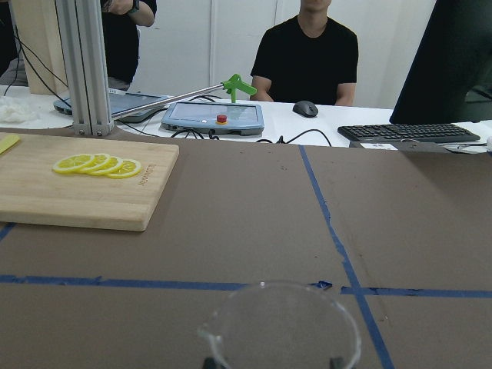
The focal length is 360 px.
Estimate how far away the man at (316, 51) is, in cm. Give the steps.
True span ≈ 44.5 cm
Opposite edges: (259, 48), (357, 54)
Apparent span = √((357 − 259)² + (54 − 48)²) = 98 px
Depth = focal length × true span ÷ apparent span = 360 × 44.5 ÷ 98 = 163.5 cm
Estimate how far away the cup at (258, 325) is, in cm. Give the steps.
True span ≈ 13.9 cm
Opposite edges: (203, 325), (355, 325)
Apparent span = 355 − 203 = 152 px
Depth = focal length × true span ÷ apparent span = 360 × 13.9 ÷ 152 = 32.9 cm
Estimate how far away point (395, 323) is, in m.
0.337
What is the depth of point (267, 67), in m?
1.632
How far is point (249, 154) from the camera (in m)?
0.660
